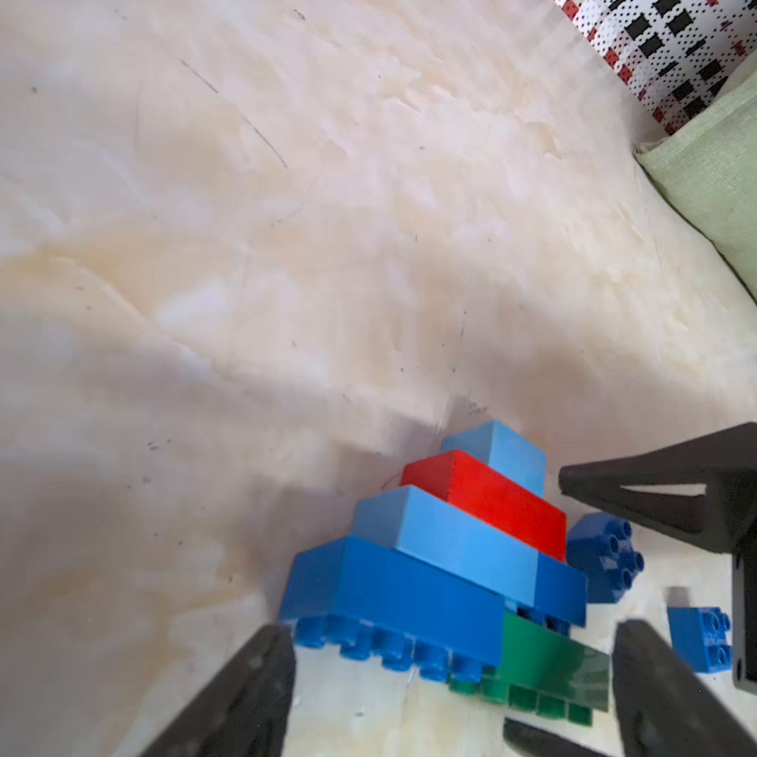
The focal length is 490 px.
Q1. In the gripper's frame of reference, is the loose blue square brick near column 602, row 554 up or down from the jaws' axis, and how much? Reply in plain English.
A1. The up/down offset of the loose blue square brick near column 602, row 554 from the tool axis, in the tool frame, is 8.5 centimetres down.

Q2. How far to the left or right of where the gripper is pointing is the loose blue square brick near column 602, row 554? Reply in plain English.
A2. The side-to-side move that centers the gripper on the loose blue square brick near column 602, row 554 is 7.0 centimetres to the right.

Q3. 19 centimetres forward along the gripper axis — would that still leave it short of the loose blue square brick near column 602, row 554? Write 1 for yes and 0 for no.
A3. 0

